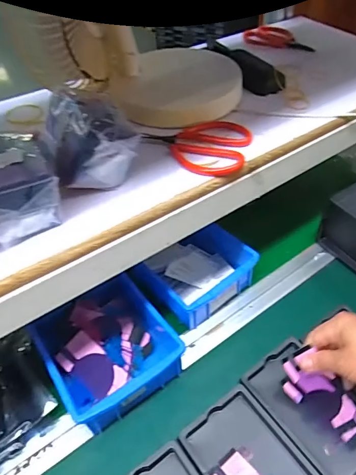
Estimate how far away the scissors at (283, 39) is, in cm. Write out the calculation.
Edges: (243, 39), (314, 49)
Physical size parallel to the image plane: about 12.0 cm
Apparent size = sqrt((314 - 243)^2 + (49 - 39)^2) = 72 px
Focal length: about 390 px
Depth = focal length * physical size / apparent size = 390 * 12.0 / 72 = 65.0 cm
